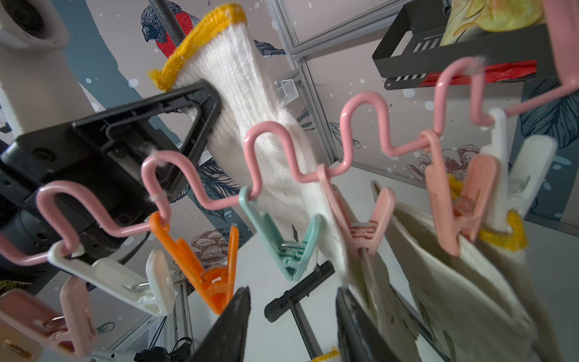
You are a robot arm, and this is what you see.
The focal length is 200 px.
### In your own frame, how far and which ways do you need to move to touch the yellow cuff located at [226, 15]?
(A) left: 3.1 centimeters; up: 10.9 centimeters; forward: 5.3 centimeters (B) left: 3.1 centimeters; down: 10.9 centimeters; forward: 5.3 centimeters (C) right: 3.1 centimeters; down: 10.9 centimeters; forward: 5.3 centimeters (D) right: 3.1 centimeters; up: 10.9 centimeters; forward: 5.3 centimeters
A

